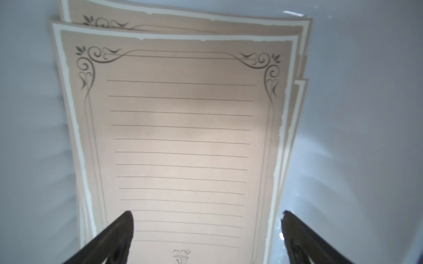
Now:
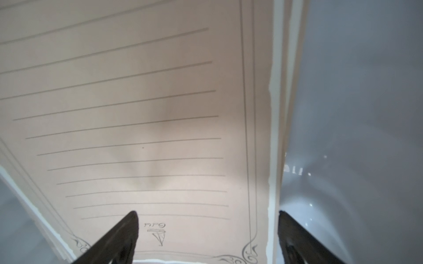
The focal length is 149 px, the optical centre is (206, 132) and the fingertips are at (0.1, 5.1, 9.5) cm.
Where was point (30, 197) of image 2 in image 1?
[96, 217]
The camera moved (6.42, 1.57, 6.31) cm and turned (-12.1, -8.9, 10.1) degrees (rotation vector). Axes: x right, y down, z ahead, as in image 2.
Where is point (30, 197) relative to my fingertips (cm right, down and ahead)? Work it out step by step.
Match in image 1: (96, 217)
Lens distortion: small
Without the rotation = (96, 217) rotated by (12.1, 8.9, -10.1) degrees = (147, 187)
Shift in x = 147 - 30 = 117 px
Pixels from centre = 147 - 206 = -59 px
Depth = (focal length * move right - pixels from centre * move ahead) / shift = (149 * 6.42 - (-59) * 6.31) / 117 = (956.58 - (-372.29)) / 117 = 1328.87 / 117 = 11.4 cm
Right of the camera: about -13.5 cm
Down from the camera: about 4.6 cm
From the fingertips = (right, down, depth) - fingertips = (-13.5, 4.6, 11.4) - (0.1, 5.1, 9.5) = (-13.6, -0.5, 1.9) cm
Between the fingers? no
